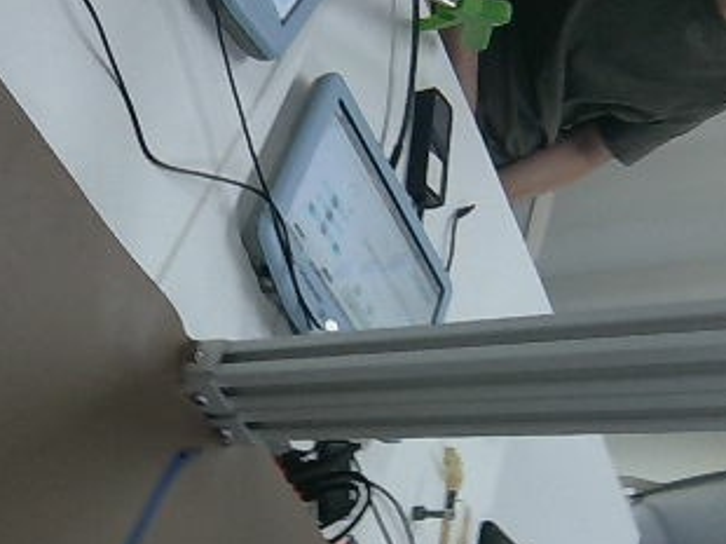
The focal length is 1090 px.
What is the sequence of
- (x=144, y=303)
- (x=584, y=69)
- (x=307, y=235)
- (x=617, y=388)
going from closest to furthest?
(x=617, y=388) → (x=144, y=303) → (x=307, y=235) → (x=584, y=69)

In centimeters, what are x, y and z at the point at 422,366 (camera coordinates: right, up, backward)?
(3.1, -5.0, -58.2)

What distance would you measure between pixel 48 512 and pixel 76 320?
9.7 cm

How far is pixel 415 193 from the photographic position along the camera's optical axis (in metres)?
1.058

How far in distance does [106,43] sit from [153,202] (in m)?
0.112

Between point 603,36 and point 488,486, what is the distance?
763 millimetres

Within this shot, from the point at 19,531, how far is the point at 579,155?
1392mm

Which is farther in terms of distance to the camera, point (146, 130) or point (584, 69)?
point (584, 69)

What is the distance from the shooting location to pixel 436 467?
104.6cm

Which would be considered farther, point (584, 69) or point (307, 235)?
point (584, 69)

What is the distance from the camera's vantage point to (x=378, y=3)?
109.6 centimetres

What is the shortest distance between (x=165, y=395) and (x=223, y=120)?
0.328 metres

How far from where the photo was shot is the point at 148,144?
30.13 inches

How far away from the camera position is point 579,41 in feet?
5.334

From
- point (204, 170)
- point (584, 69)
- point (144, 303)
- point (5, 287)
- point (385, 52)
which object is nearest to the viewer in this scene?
point (5, 287)

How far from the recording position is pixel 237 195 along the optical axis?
2.775 ft

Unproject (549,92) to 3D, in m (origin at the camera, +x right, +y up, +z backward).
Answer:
(0.266, 0.258, -1.665)

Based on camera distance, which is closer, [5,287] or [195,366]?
[5,287]

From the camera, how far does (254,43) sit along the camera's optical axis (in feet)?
2.840

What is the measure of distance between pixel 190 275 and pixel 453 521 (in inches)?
16.41

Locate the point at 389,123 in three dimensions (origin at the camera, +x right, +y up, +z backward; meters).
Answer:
(0.024, 0.141, -1.070)

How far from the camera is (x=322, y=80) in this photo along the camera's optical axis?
94.0 cm

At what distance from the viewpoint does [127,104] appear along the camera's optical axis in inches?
29.76
